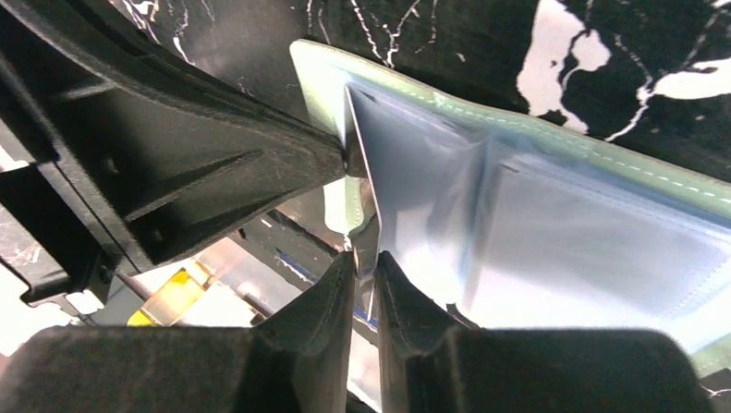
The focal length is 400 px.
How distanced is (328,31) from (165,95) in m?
0.053

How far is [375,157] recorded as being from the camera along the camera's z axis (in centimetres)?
14.6

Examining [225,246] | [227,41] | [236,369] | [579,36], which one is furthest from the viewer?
[225,246]

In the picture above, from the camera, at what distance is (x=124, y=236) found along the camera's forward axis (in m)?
0.127

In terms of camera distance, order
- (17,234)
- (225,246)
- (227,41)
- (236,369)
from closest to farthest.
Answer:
(236,369)
(17,234)
(227,41)
(225,246)

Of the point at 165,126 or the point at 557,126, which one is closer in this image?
the point at 557,126

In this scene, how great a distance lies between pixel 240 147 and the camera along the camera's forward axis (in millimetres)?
139

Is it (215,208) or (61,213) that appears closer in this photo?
(61,213)

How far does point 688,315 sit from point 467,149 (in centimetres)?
7.8

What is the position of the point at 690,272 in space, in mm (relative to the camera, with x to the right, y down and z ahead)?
(84, 17, 102)

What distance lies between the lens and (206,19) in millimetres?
167

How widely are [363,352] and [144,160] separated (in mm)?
358

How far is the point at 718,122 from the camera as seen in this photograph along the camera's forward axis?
3.06 inches

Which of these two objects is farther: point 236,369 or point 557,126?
point 557,126

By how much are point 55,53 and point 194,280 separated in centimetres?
79.3

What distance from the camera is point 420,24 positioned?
0.105 metres

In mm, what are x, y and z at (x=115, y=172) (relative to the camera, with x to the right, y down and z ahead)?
(-78, -11, 125)

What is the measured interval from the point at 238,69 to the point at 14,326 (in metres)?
0.303

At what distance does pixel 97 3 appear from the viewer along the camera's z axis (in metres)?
0.121

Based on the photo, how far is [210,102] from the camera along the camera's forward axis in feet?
0.415

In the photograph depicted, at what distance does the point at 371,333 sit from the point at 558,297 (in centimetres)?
23.8

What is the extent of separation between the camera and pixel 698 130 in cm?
8.1

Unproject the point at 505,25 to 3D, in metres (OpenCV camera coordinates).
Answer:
(0.032, -0.041, 0.091)
